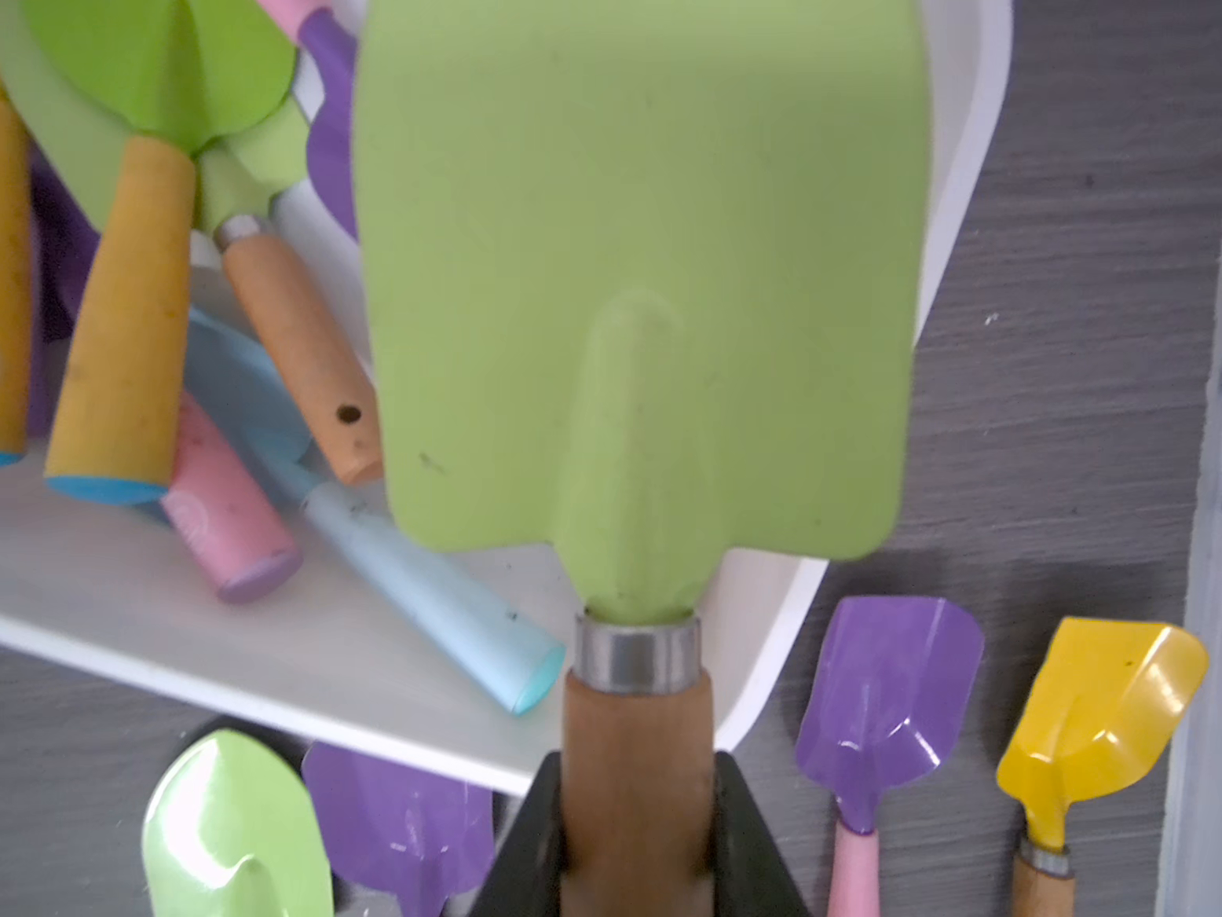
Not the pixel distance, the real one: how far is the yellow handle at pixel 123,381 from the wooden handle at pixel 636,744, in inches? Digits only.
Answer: 6.6
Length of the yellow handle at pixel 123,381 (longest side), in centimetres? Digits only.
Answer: 10.1
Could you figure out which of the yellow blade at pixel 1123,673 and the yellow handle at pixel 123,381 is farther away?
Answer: yellow blade
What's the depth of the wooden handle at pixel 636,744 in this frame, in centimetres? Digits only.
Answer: 7.3
